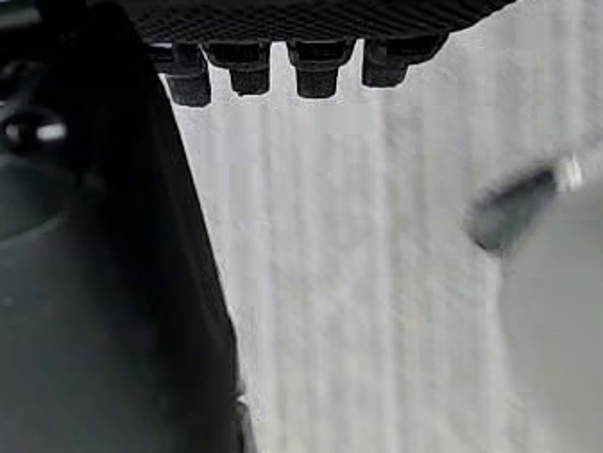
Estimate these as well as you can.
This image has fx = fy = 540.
(1) What's the range from the camera to the spot at pixel column 222, row 358? Measure in m. Roughly is fine. Tell me briefly.
Solution: Depth: 0.08 m.
(2) distance camera the spot at pixel column 419, row 235
Measure in m. Roughly is fine. Tell me briefly.
Solution: Close to 0.59 m.
(3) For this image, determine the depth of the spot at pixel column 197, row 310. Measure in m. Roughly is fine. Answer in a sentence.
Solution: Its depth is about 0.07 m.
(4) please estimate depth for the spot at pixel column 424, row 434
Measure in m. Roughly is fine. Tell me briefly.
Solution: 0.62 m from the camera.
(5) Which object, the spot at pixel column 355, row 450 or the spot at pixel column 192, row 226, has more distance to the camera? Answer in a sentence.
Solution: The spot at pixel column 355, row 450 is the more distant one.
(6) Find the distance between the spot at pixel column 482, row 280 and the camera. Measure in m. Roughly is fine. Answer in a sentence.
Solution: The spot at pixel column 482, row 280 sits about 0.57 m away.
